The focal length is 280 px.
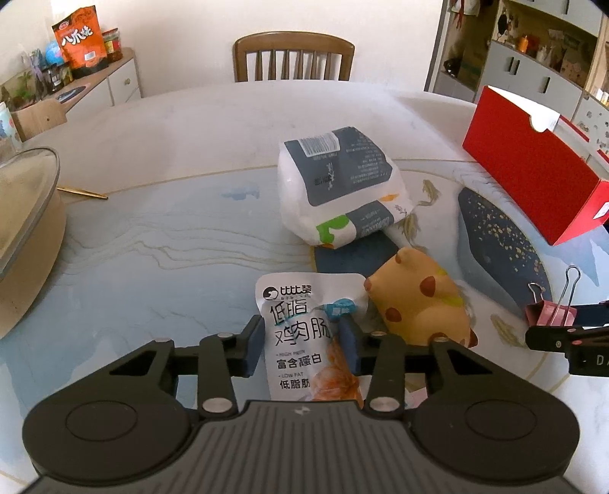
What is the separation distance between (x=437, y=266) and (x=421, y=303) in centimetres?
2.6

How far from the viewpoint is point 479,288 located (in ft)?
0.66

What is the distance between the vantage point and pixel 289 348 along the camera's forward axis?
14.0 centimetres

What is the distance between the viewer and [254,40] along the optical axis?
32.31 inches

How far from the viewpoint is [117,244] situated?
0.686ft

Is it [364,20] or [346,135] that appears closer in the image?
[346,135]

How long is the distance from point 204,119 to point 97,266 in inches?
10.27

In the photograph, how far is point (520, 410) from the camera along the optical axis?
1.80 inches

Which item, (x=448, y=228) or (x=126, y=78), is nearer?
(x=448, y=228)

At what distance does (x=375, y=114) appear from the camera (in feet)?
1.29

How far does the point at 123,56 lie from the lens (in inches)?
28.20

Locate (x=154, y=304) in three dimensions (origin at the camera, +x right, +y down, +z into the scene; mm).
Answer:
(-102, 35, 178)

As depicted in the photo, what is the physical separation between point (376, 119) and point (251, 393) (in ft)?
1.27

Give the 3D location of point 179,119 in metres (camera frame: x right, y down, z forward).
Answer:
(-0.178, -0.197, 0.357)

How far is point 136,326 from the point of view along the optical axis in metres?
0.17

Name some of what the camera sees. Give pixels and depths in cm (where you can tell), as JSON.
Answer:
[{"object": "white snack pouch", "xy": [301, 338], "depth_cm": 14.1}, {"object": "tissue pack", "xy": [339, 182], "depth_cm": 20.0}, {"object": "orange bag", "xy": [78, 40]}]

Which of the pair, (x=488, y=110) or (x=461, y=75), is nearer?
(x=488, y=110)

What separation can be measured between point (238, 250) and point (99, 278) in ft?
0.39
